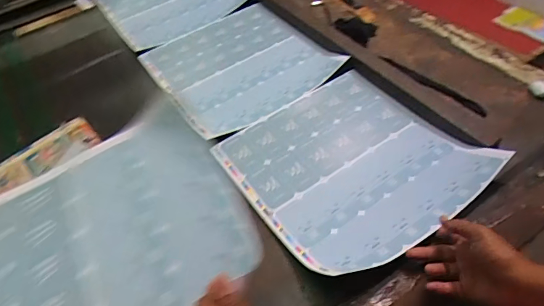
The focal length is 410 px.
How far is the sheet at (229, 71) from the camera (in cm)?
95.1
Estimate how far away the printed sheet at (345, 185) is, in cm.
71.4
